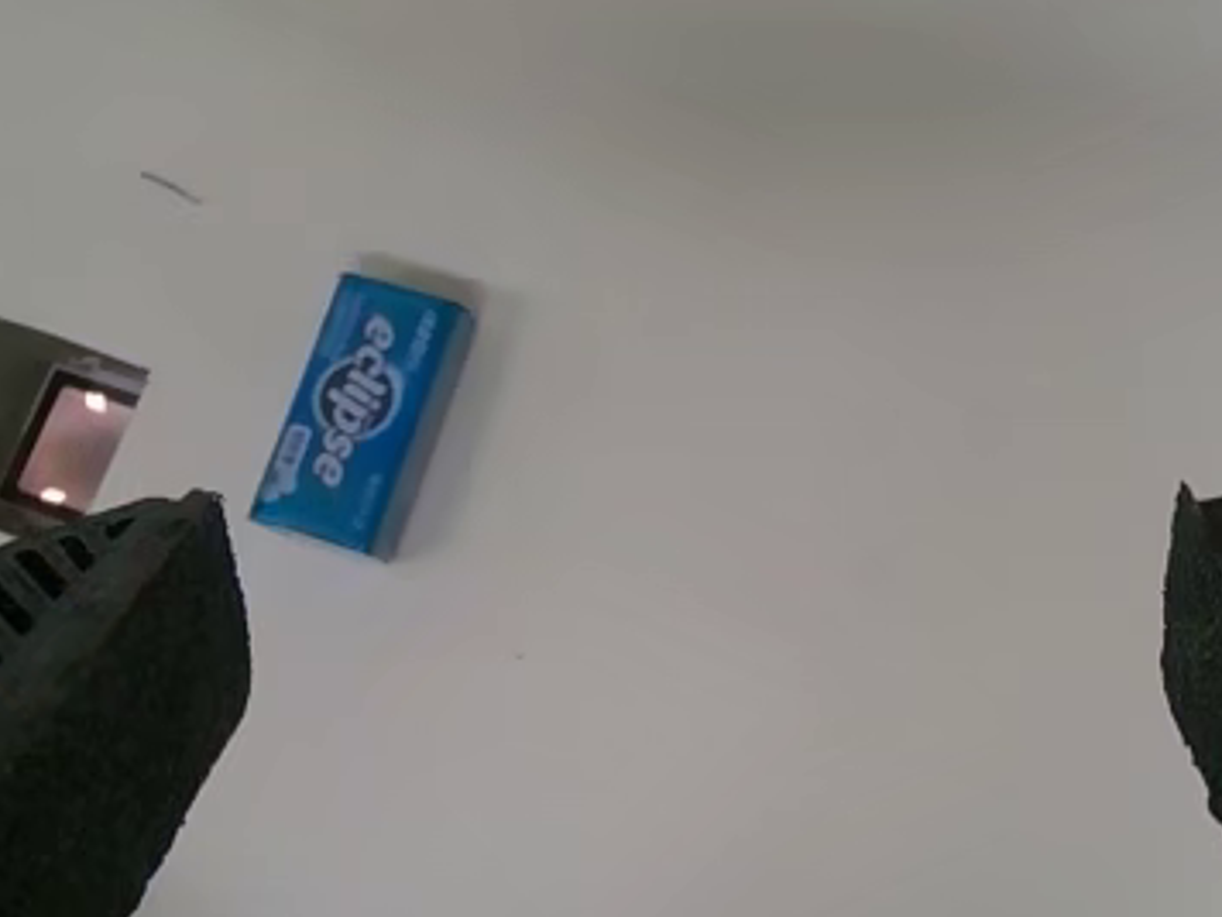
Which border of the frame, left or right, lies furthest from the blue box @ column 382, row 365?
right
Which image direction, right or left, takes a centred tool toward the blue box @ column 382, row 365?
left
